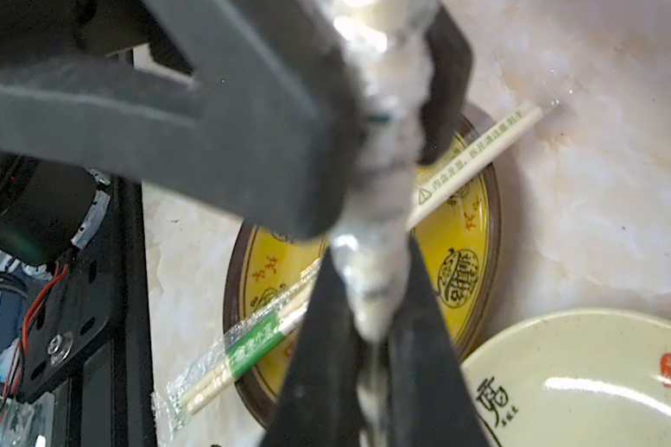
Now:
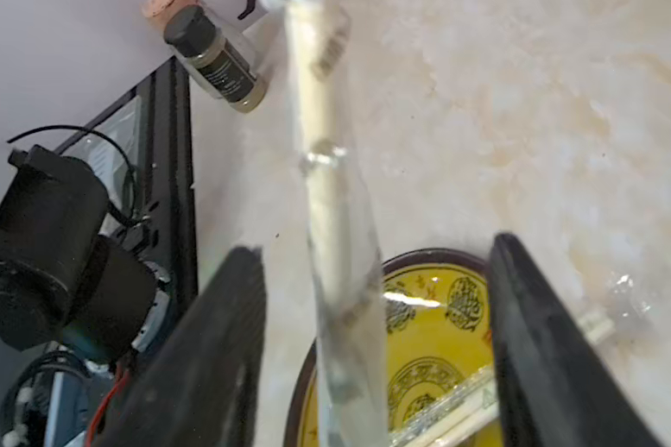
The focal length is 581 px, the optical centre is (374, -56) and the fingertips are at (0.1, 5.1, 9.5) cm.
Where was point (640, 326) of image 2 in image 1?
[568, 119]
